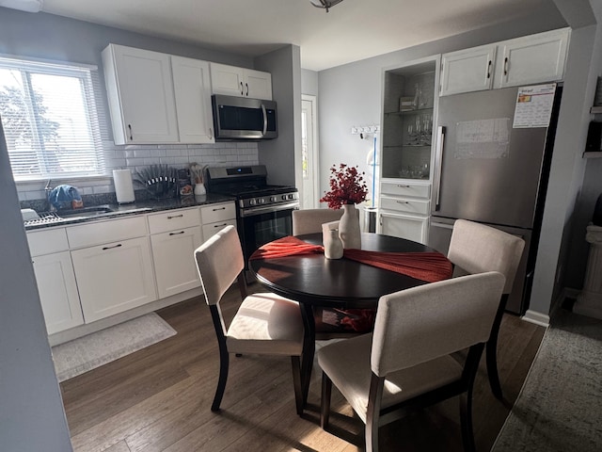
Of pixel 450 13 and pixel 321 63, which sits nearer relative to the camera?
pixel 450 13

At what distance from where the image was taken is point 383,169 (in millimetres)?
3396

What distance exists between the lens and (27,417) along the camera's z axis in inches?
25.8

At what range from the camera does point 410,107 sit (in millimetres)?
3293

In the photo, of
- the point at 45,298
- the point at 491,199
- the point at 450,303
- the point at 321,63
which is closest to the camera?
the point at 450,303

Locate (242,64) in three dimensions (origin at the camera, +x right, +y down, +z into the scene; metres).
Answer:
(-0.69, -1.90, 3.71)

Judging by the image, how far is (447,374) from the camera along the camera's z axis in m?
1.25

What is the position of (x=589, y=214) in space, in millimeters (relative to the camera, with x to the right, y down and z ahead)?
(2496, -102, 2730)

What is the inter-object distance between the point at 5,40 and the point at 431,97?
11.8 ft

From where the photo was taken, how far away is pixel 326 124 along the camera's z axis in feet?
15.2

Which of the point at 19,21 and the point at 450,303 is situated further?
the point at 19,21

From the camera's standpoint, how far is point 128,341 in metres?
2.35

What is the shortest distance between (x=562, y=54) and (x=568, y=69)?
0.54ft

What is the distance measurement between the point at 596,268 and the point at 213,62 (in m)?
3.88

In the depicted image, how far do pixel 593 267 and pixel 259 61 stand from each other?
12.6ft

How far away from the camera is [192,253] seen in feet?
9.56

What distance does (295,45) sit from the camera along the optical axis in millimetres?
3369

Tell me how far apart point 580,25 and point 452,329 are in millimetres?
2290

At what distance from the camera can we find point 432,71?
10.4 feet

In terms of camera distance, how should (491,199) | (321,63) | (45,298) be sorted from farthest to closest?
1. (321,63)
2. (491,199)
3. (45,298)

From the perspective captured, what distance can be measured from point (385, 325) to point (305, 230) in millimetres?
1535

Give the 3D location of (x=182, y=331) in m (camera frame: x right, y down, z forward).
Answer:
(-0.92, 0.82, 2.45)

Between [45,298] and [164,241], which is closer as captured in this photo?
[45,298]
